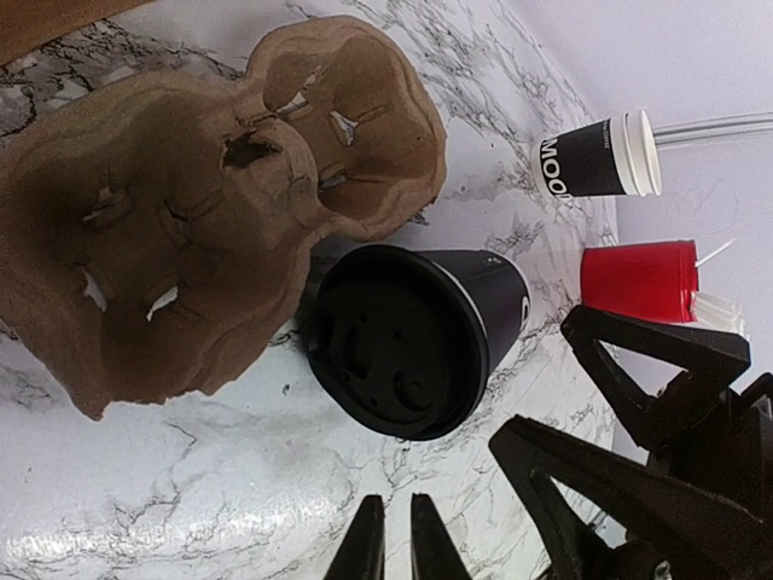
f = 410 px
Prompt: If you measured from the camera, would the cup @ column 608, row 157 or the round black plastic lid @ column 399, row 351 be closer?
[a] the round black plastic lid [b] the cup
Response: a

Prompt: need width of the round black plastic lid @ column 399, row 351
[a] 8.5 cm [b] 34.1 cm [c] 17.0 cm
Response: a

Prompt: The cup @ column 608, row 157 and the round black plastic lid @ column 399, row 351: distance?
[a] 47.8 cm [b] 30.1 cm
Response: b

